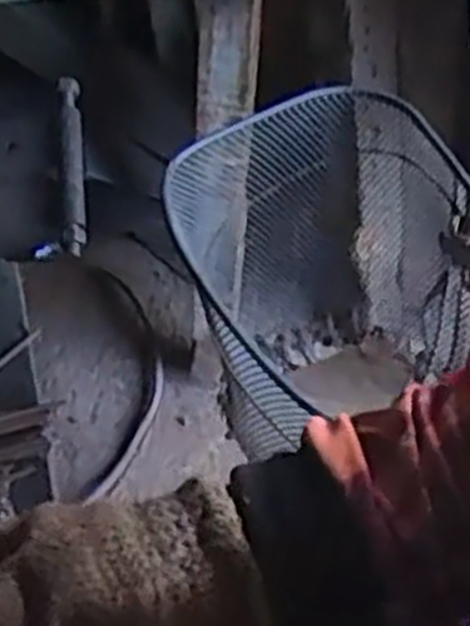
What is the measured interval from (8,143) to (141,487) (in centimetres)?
48.6

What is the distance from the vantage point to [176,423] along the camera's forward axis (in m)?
1.316

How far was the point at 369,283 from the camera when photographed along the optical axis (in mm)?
1241

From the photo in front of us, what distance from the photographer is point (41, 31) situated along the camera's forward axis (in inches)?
46.16

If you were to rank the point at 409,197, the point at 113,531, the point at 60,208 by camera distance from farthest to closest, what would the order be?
1. the point at 409,197
2. the point at 60,208
3. the point at 113,531

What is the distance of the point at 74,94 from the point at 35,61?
191 mm

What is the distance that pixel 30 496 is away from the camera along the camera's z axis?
88.4 centimetres

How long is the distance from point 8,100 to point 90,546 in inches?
34.61

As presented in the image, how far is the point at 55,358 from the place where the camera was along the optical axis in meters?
1.342

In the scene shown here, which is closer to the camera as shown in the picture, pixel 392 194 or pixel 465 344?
pixel 465 344

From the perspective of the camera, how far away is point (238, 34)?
1017 millimetres

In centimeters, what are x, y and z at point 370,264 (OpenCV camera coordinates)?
(16.8, -5.9, 122.6)

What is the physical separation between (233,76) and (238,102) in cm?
3.3

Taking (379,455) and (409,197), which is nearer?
(379,455)

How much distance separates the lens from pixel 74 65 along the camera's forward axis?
1211 mm

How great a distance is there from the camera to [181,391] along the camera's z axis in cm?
132.6

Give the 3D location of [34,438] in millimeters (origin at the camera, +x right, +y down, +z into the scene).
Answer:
(-185, 116, 910)

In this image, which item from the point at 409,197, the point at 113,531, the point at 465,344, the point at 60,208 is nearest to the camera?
the point at 113,531

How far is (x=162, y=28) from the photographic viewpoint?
1.193m

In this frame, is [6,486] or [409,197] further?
[409,197]

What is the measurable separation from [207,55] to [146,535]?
782mm

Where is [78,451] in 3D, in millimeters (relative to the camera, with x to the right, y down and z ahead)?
(-208, 185, 1311)

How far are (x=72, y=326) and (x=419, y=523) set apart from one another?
1054 mm
